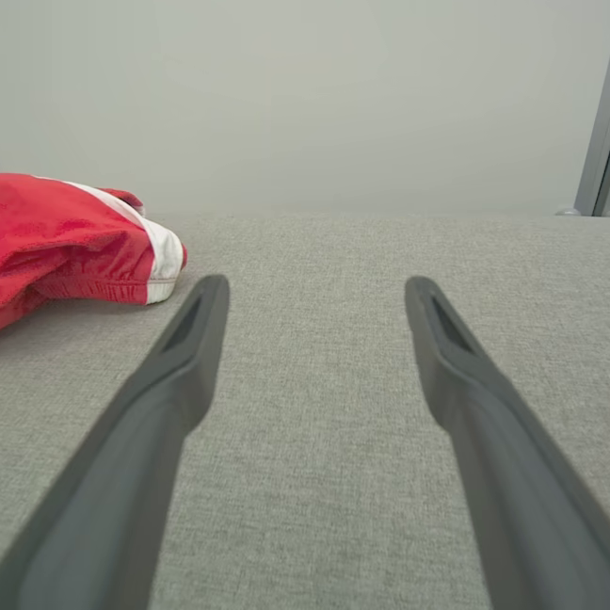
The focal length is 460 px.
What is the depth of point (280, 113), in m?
0.68
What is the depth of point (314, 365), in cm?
24.3
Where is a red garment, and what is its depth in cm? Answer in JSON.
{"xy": [27, 239], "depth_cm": 24.9}
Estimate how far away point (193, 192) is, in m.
0.77
